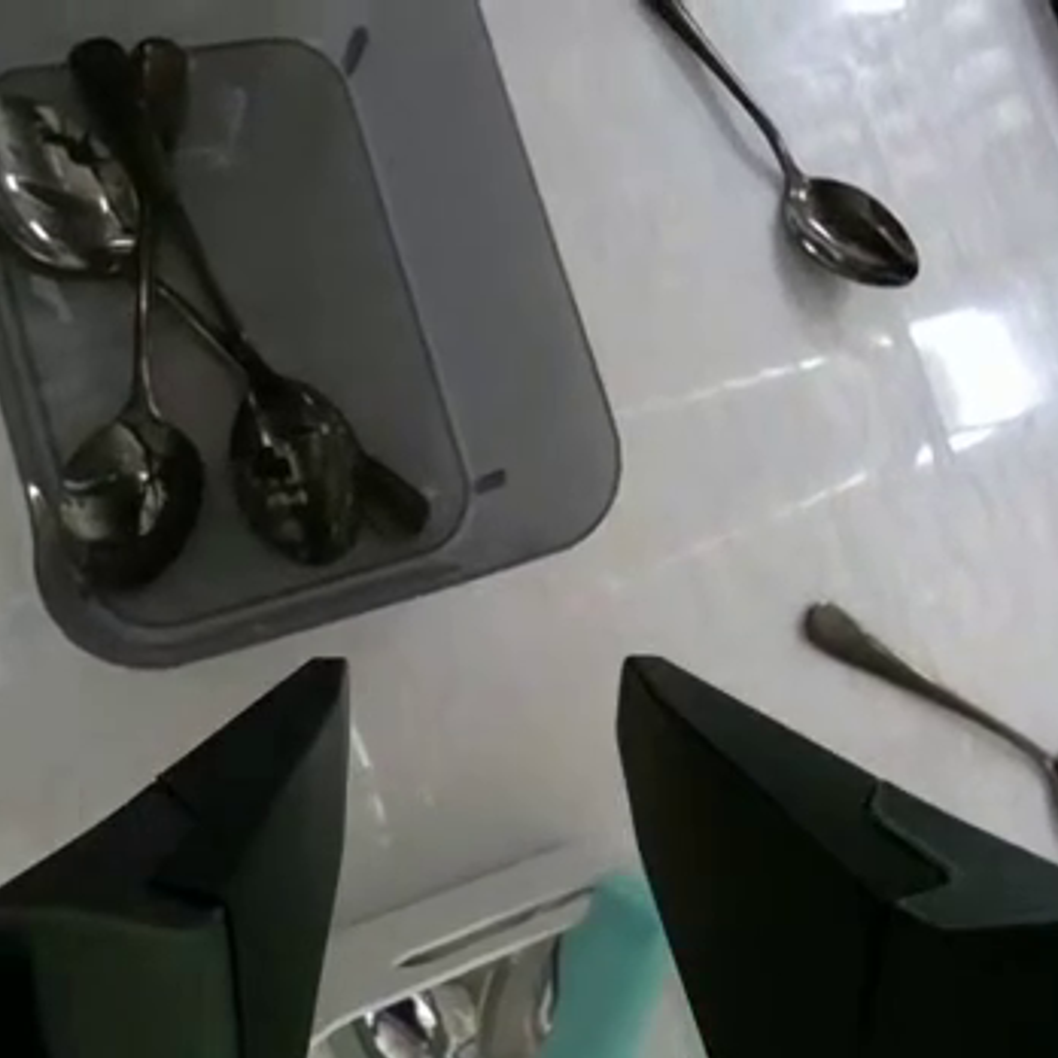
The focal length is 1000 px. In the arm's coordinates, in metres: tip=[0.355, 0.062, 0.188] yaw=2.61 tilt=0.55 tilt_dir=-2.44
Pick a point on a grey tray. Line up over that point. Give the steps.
Grey tray: pixel (354, 177)
Spot straight below the gripper: (322, 707)
Offset right in the picture ≈ 0.006 m
Offset up in the picture ≈ 0.169 m
Picture right, in the arm's axes = (cos(yaw), sin(yaw)) = (cos(2.61), sin(2.61)) = (-0.862, 0.507)
Picture up, in the arm's axes = (-sin(yaw), cos(yaw)) = (-0.507, -0.862)
Move = offset right * picture right + offset up * picture up = 0.006 * (-0.862, 0.507) + 0.169 * (-0.507, -0.862) = (-0.091, -0.143) m
Goal = tip + move = (0.355, 0.062) + (-0.091, -0.143) = (0.264, -0.081) m
Length of the move = sqrt((-0.091)^2 + (-0.143)^2) = 0.169 m
Already lined up (within 0.02 m)? 0.169 >= 0.02, so no
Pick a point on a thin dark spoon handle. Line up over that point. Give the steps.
Thin dark spoon handle: pixel (734, 86)
Spot straight below the gripper: (322, 707)
Offset right in the picture ≈ 0.149 m
Offset up in the picture ≈ 0.227 m
Picture right, in the arm's axes = (cos(yaw), sin(yaw)) = (cos(2.61), sin(2.61)) = (-0.862, 0.507)
Picture up, in the arm's axes = (-sin(yaw), cos(yaw)) = (-0.507, -0.862)
Move = offset right * picture right + offset up * picture up = 0.149 * (-0.862, 0.507) + 0.227 * (-0.507, -0.862) = (-0.244, -0.120) m
Goal = tip + move = (0.355, 0.062) + (-0.244, -0.120) = (0.111, -0.058) m
Length of the move = sqrt((-0.244)^2 + (-0.120)^2) = 0.272 m
Already lined up (within 0.02 m)? 0.272 >= 0.02, so no
